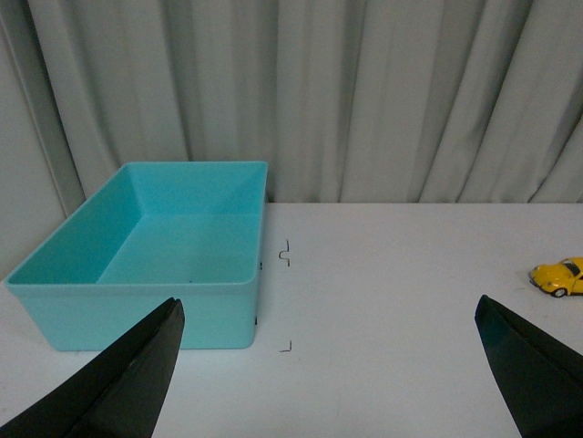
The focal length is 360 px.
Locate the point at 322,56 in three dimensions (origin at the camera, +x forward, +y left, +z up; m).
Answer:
(0.512, -0.044, 0.237)

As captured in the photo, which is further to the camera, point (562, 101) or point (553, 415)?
point (562, 101)

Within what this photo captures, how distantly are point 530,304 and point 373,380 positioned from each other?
0.855 feet

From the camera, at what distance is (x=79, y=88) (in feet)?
1.698

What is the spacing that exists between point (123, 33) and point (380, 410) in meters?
0.569

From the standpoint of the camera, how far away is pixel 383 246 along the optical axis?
0.591m

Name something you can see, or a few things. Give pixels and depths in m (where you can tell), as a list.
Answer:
- yellow beetle toy (560, 276): 0.472 m
- teal bin (183, 290)

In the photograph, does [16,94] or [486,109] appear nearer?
[16,94]

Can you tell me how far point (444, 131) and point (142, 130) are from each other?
0.484 meters

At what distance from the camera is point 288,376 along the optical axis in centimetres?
38.2

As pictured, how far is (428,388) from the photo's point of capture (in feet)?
1.224

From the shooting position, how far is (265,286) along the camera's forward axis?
49.7 centimetres

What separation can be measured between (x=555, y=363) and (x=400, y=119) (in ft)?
1.784

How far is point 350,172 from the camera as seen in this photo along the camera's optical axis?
616 millimetres

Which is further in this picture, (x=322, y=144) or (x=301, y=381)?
(x=322, y=144)

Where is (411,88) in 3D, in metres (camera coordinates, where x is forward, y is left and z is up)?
(0.543, -0.180, 0.204)

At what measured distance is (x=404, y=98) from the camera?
551 mm

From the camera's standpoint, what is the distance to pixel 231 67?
0.521 meters
